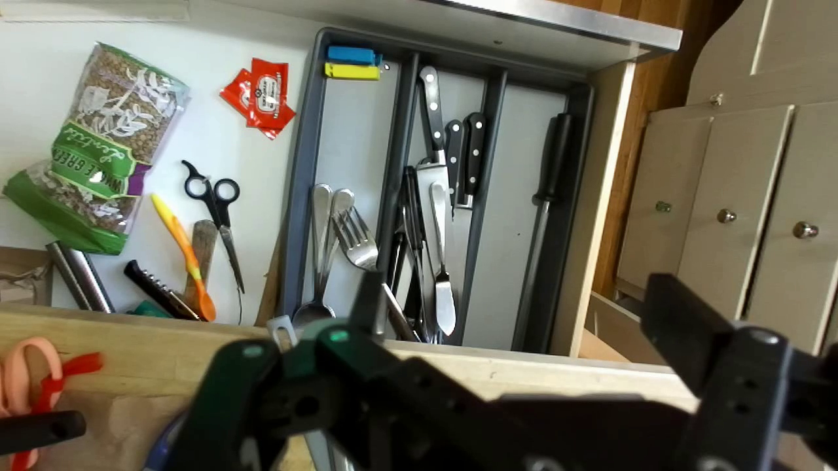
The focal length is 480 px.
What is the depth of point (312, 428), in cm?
11.5
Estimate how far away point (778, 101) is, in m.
1.044
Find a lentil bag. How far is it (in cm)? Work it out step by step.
Pixel: (76, 190)
Endpoints: (53, 233), (158, 69)
Size in the image = sqrt((158 - 53)^2 + (233 - 69)^2) = 195 px
Physical size: about 21.5 cm
Distance = focal length * physical size / size in the image = 480 * 21.5 / 195 = 52.9 cm
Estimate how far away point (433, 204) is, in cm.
59.3
